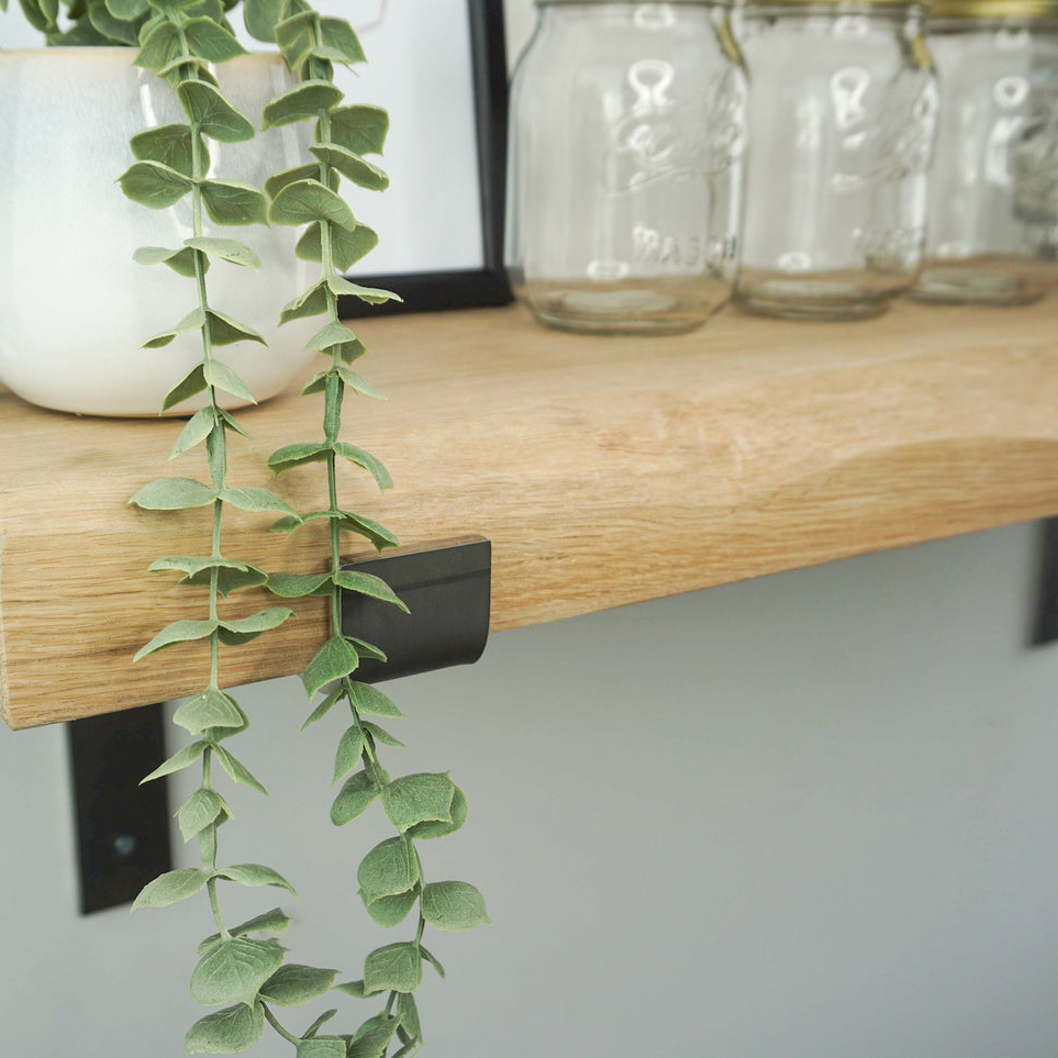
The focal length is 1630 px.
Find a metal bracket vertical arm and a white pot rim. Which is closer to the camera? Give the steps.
Metal bracket vertical arm: pixel (119, 804), depth ~ 78.9 cm
White pot rim: pixel (95, 54), depth ~ 51.2 cm
Compare the depths: 51.2 < 78.9
Closer to the camera: white pot rim
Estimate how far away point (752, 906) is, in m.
1.067
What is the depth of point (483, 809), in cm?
92.2
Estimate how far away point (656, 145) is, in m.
0.697
